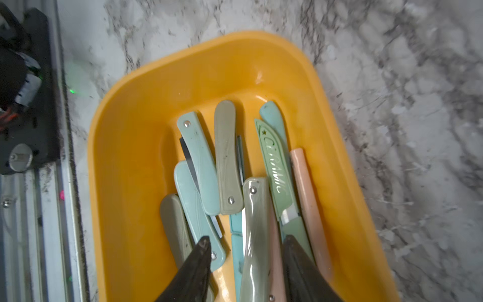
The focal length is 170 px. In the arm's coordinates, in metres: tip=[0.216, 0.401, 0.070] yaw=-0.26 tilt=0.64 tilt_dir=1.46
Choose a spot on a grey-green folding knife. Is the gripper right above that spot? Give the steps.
Grey-green folding knife: pixel (254, 222)
Going straight down, the gripper lands at: (249, 226)
Error right in the image ~ 0.005 m
Error up in the image ~ 0.003 m
Image right, in the arm's axes = (cos(yaw), sin(yaw)) = (cos(-0.26), sin(-0.26)) = (0.966, -0.257)
Image up, in the arm's axes = (-sin(yaw), cos(yaw)) = (0.257, 0.966)
Move = error right * image right + error up * image up = 0.005 * (0.966, -0.257) + 0.003 * (0.257, 0.966) = (0.006, 0.002) m
Goal = tip + move = (0.216, 0.401) + (0.006, 0.002) = (0.222, 0.403) m
Distance to move = sqrt(0.006**2 + 0.002**2) = 0.006 m
Lined up (within 0.02 m)? 0.006 < 0.02, so yes
